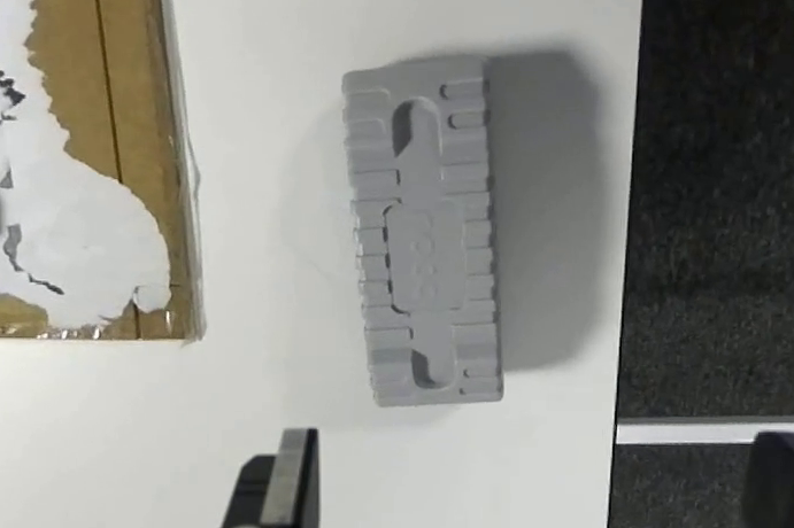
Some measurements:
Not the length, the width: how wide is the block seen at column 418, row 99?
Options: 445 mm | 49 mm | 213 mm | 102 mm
49 mm
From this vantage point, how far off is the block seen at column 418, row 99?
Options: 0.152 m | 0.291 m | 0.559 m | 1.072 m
0.291 m
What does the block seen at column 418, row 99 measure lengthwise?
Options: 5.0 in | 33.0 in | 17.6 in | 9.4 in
5.0 in
